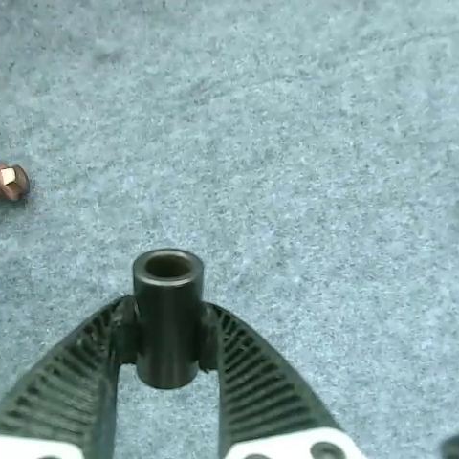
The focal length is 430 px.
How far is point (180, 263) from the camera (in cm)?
11.6
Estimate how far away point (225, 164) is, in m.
0.224
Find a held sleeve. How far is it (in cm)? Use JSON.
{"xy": [168, 335], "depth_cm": 10.9}
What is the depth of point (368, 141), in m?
0.223
